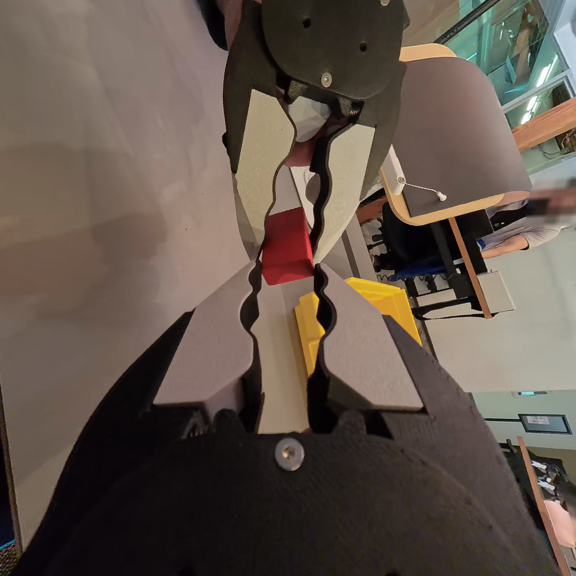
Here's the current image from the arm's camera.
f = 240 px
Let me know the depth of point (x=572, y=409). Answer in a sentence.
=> In this image, the depth of point (x=572, y=409) is roughly 3.536 m.
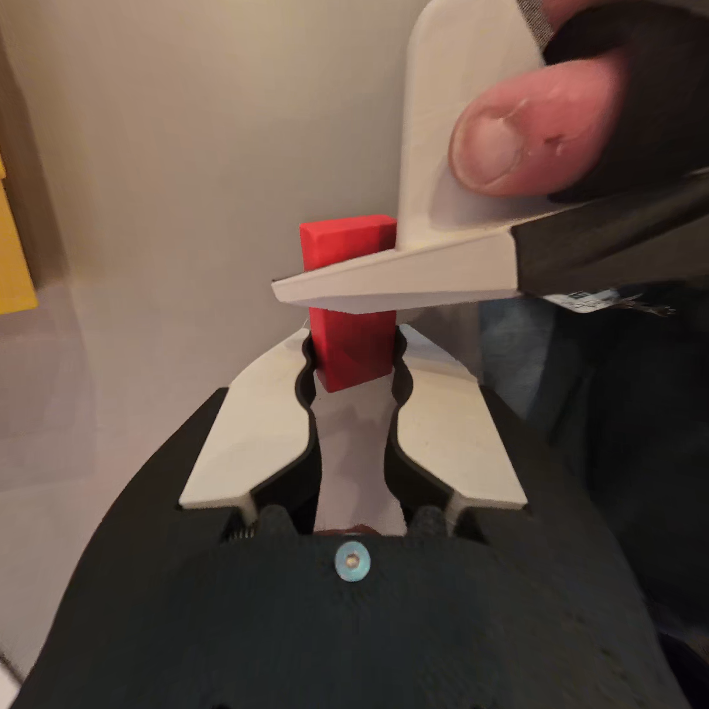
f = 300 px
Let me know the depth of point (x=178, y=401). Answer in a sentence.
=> In this image, the depth of point (x=178, y=401) is roughly 0.206 m.
